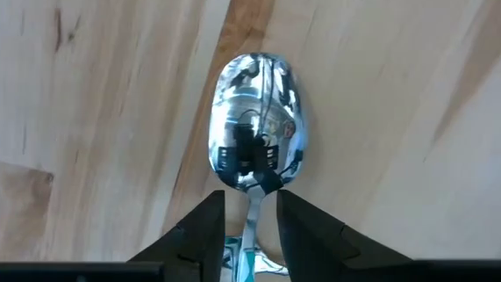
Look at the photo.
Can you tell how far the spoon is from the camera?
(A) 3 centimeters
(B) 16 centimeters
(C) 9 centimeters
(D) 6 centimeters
C
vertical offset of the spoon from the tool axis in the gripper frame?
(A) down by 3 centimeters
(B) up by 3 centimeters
B
